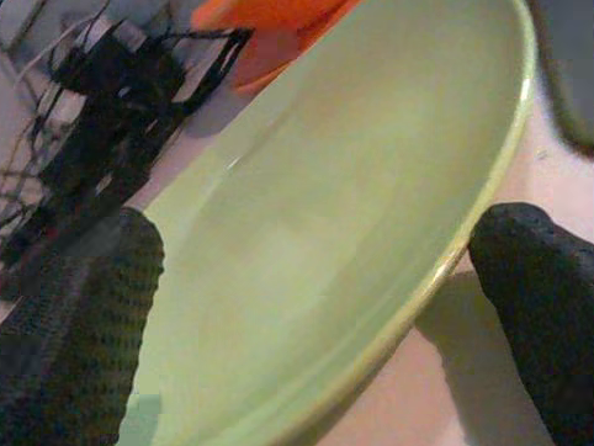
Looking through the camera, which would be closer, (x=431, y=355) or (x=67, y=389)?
(x=67, y=389)

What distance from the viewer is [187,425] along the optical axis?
133 mm

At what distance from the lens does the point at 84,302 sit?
0.068 metres

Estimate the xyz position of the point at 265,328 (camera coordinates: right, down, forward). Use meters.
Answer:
(-0.010, 0.031, 0.148)

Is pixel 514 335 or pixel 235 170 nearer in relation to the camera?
pixel 514 335

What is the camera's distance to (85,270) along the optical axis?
0.242 feet

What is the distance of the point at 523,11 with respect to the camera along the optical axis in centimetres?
12.7

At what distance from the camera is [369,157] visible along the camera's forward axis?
0.171 meters

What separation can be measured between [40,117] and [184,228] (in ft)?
1.398

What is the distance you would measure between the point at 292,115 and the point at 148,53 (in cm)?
40.2

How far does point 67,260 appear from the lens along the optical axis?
0.253 feet

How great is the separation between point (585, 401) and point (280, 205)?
13.7cm

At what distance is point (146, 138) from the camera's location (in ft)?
1.489

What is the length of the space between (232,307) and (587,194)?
0.357 ft

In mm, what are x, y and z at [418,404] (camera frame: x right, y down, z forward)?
(27, 40, 112)

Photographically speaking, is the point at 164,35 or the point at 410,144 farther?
the point at 164,35

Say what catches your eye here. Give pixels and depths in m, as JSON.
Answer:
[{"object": "plate", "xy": [340, 210], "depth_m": 0.162}]

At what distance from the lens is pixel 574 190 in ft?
0.378
